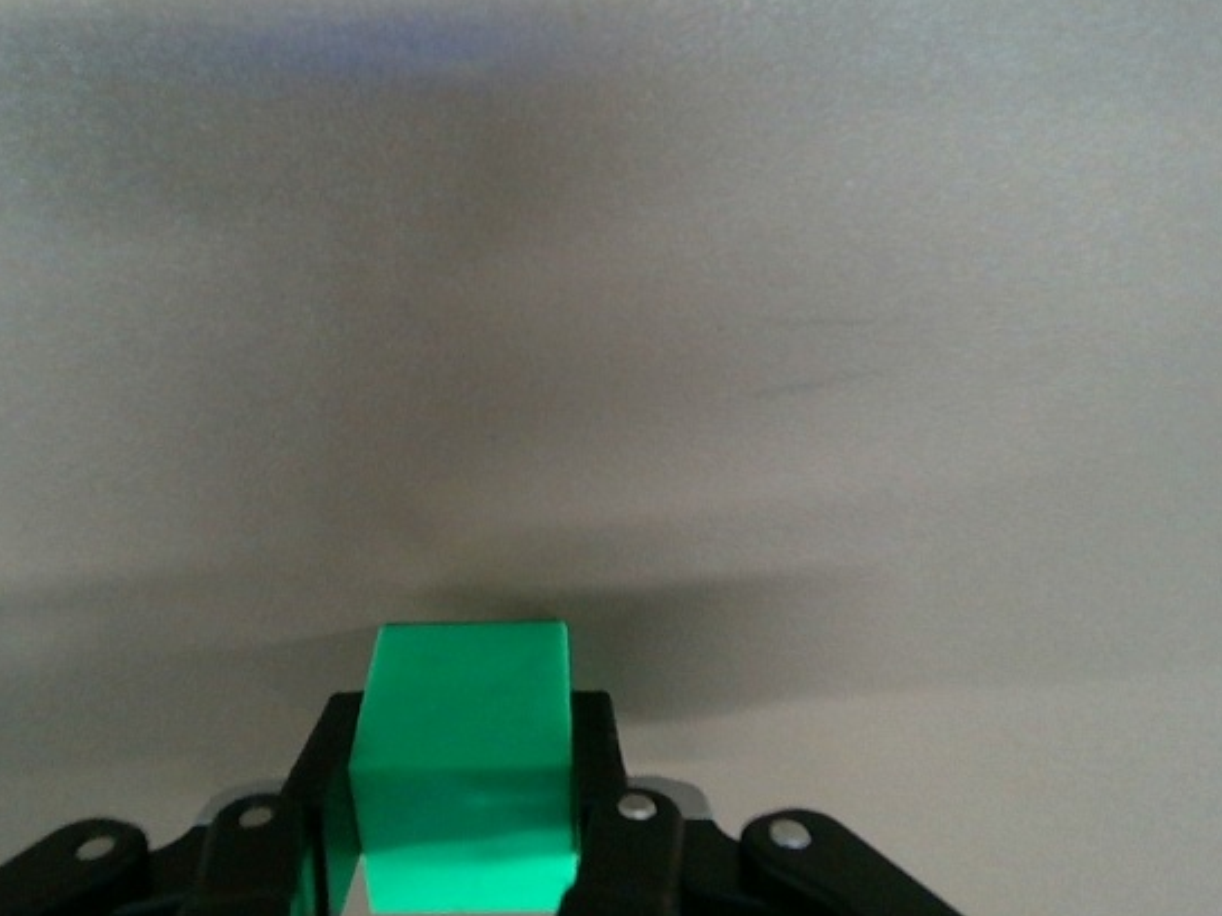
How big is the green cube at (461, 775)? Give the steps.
Real size ≈ 4.7 cm
Opposite edges: (459, 623), (464, 909)
Apparent size = √((464 − 459)² + (909 − 623)²) = 286 px
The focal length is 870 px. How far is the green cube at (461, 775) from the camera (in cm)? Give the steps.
Distance = focal length × real size / apparent size = 870 × 4.7 / 286 = 14.3 cm
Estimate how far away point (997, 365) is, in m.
0.140
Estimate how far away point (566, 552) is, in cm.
15.7
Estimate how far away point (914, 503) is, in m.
0.151
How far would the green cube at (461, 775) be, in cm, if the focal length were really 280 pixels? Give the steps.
Distance = focal length × real size / apparent size = 280 × 4.7 / 286 = 4.6 cm
